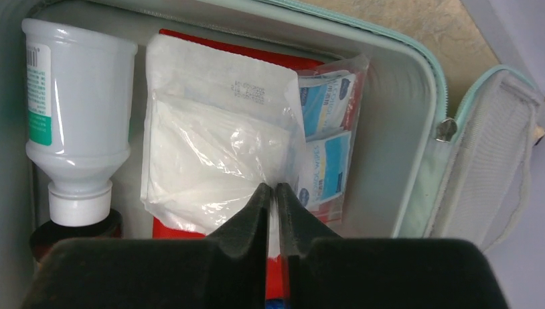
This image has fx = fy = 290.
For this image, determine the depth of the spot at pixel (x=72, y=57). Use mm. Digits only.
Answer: 126
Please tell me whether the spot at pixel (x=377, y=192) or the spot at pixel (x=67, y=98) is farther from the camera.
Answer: spot at pixel (x=377, y=192)
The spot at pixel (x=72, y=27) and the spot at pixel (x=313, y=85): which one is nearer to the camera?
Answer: spot at pixel (x=72, y=27)
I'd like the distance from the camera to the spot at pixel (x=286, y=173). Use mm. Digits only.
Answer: 159
